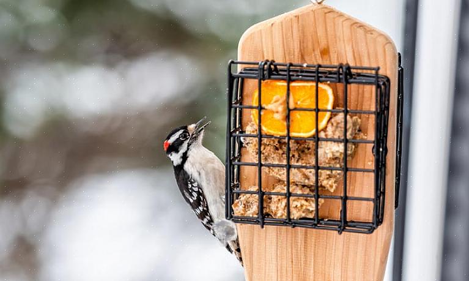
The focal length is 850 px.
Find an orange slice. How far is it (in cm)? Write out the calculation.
Location: (295, 101)
Edge pixels: (252, 109), (332, 104)
Span in the image = √((332 - 252)² + (109 - 104)²) = 80 px
Actual span ≈ 7.0 cm
Depth = focal length × actual span / span in the image = 850 × 7.0 / 80 = 74.4 cm
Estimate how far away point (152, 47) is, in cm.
107.4
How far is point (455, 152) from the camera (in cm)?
84.1
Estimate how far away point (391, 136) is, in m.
0.76
